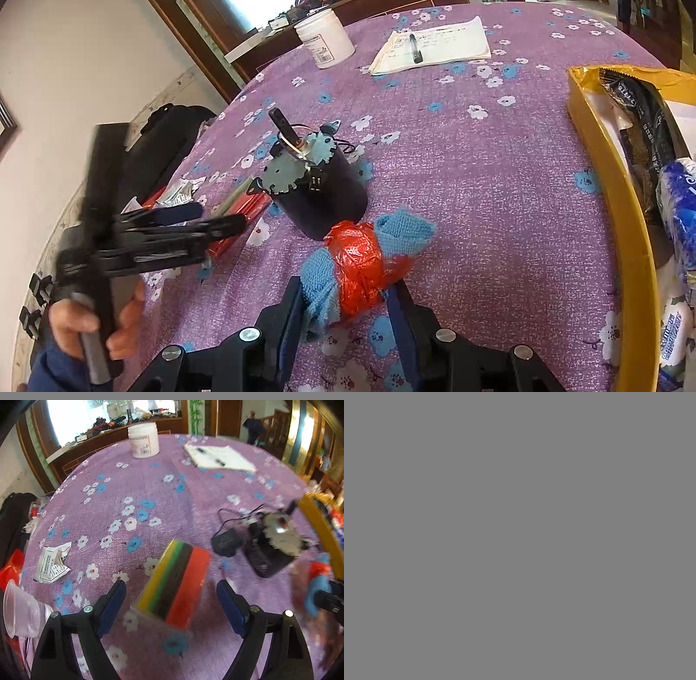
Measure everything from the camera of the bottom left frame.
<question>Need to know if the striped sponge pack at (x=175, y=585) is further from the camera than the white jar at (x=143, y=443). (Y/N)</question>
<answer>N</answer>
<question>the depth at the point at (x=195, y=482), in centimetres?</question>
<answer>23.0 cm</answer>
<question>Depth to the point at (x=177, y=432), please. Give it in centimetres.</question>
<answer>77.4 cm</answer>
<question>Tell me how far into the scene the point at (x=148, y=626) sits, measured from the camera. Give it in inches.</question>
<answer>4.5 in</answer>
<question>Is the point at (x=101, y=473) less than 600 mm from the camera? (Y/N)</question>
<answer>Y</answer>
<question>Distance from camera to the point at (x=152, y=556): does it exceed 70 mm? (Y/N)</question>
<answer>Y</answer>
